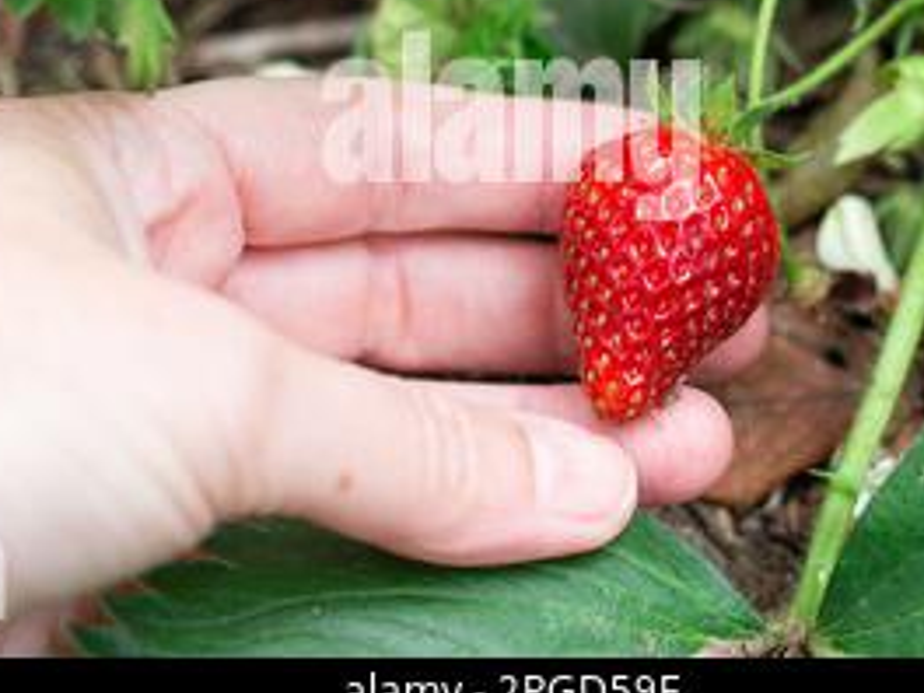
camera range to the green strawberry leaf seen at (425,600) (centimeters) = 45.3
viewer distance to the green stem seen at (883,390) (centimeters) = 48.1
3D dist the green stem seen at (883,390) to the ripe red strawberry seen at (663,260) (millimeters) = 38
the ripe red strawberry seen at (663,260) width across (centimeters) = 2.8
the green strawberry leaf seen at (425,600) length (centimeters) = 8.4
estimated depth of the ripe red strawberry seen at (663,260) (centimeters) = 46.6
